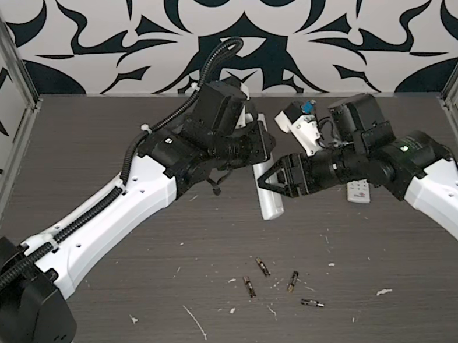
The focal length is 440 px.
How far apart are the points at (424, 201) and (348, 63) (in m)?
0.74
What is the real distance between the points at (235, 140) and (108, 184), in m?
0.22
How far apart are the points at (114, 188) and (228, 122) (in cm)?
18.4
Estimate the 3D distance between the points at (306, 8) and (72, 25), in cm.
58.4
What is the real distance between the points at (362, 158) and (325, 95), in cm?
67.4
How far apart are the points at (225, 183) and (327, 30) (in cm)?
61.8
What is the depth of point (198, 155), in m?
0.56
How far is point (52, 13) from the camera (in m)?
1.08
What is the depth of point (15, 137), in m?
1.21
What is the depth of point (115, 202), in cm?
49.7
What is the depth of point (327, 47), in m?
1.17
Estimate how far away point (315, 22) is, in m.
1.11
